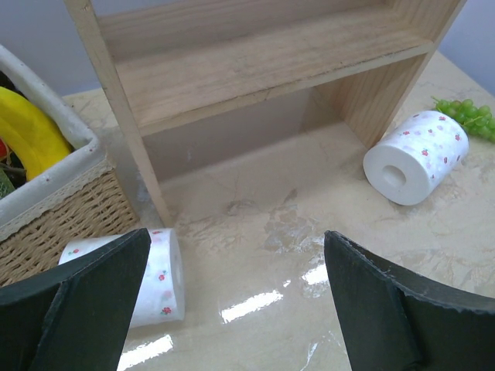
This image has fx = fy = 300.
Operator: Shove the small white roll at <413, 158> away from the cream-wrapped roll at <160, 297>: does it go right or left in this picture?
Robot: right
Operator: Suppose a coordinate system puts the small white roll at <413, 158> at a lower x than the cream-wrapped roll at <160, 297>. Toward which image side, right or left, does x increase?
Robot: left
